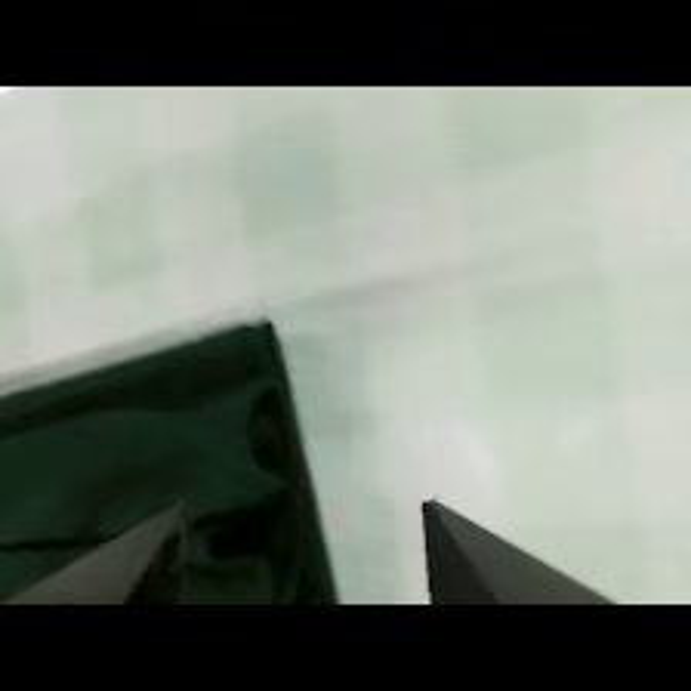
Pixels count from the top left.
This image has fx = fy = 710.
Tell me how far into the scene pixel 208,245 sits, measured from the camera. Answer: 10.6 inches
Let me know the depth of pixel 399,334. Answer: 9.4 inches
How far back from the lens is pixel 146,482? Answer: 11.4 inches
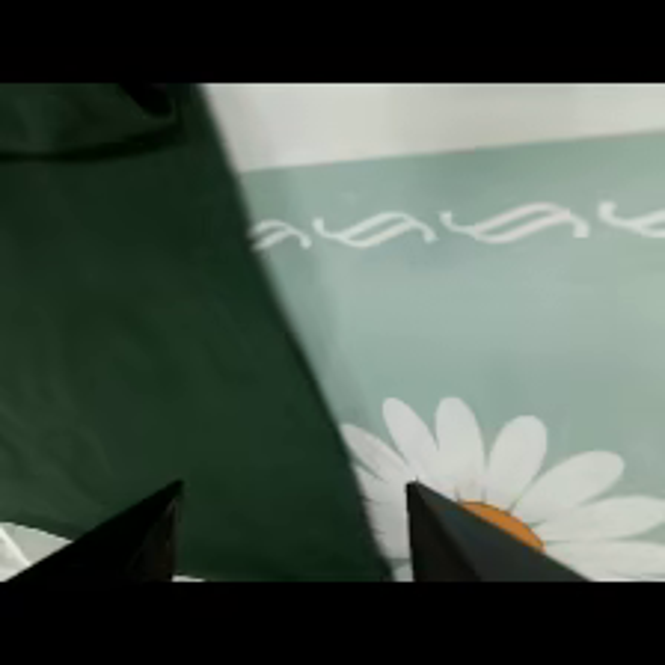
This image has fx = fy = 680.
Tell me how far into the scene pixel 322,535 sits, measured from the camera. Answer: 12.0 inches
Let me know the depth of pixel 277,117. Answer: 7.1 inches
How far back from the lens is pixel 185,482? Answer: 12.9 inches
